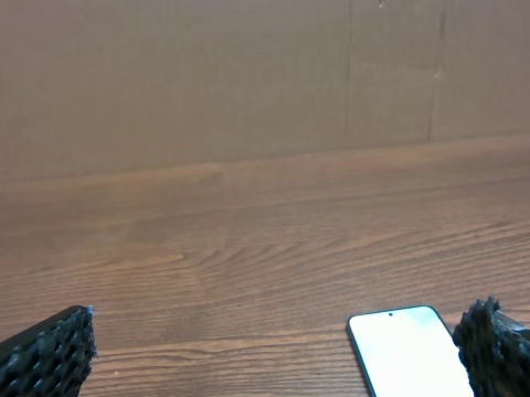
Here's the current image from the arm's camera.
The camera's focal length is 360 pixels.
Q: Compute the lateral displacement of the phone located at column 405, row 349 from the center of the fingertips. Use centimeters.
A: right by 10.6
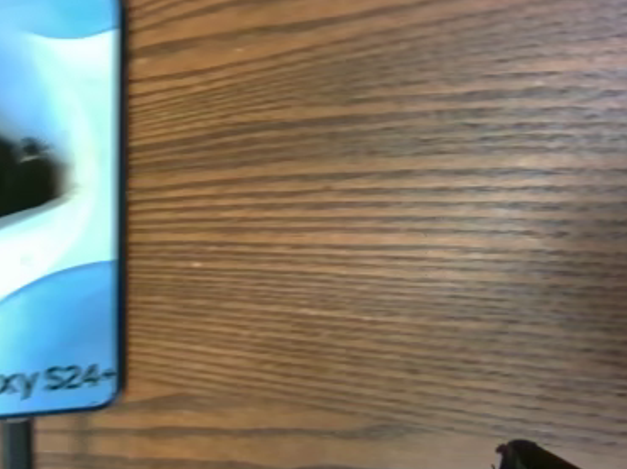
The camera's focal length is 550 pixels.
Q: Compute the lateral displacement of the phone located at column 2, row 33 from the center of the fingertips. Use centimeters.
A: left by 7.8
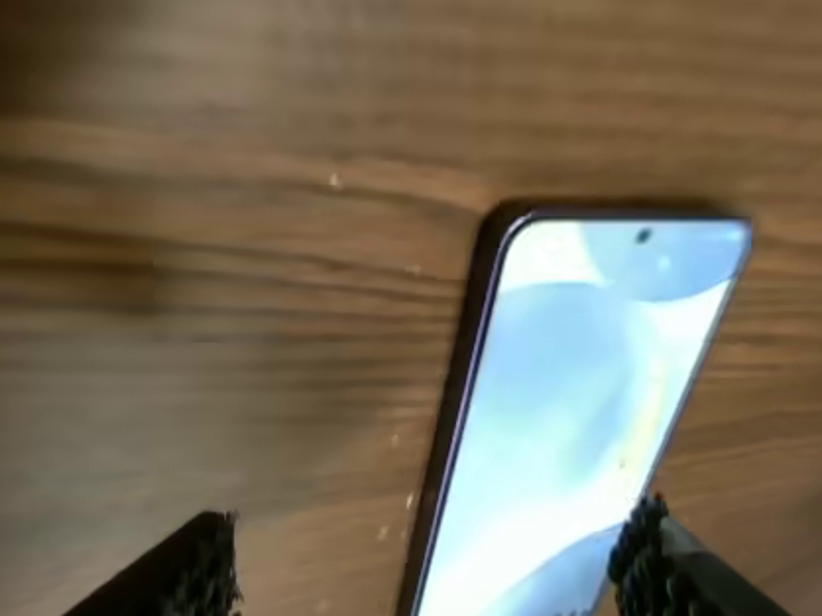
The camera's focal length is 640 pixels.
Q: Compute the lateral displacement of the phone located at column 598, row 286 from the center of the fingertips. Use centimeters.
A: right by 4.4
